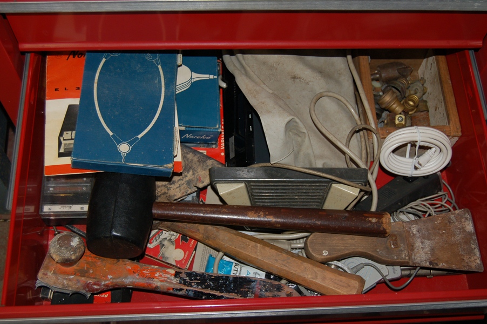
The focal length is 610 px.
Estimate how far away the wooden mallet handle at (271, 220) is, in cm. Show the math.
Edge pixels: (152, 211), (391, 225)
Real span ≈ 28.7 cm
Span in the image = √((391 - 152)² + (225 - 211)²) = 239 px
Depth = focal length × real span / span in the image = 610 × 28.7 / 239 = 73.3 cm
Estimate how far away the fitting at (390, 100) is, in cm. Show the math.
Edge pixels: (384, 92), (398, 114)
Real span ≈ 3.5 cm
Span in the image = √((398 - 384)² + (114 - 92)²) = 26 px
Depth = focal length × real span / span in the image = 610 × 3.5 / 26 = 82.1 cm
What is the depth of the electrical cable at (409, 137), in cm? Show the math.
Edge pixels: (380, 152), (451, 152)
Real span ≈ 9.3 cm
Span in the image = 451 - 380 = 71 px
Depth = focal length × real span / span in the image = 610 × 9.3 / 71 = 79.9 cm
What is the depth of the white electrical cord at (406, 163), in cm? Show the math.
Edge pixels: (380, 151), (452, 151)
Real span ≈ 9.3 cm
Span in the image = 452 - 380 = 72 px
Depth = focal length × real span / span in the image = 610 × 9.3 / 72 = 78.8 cm
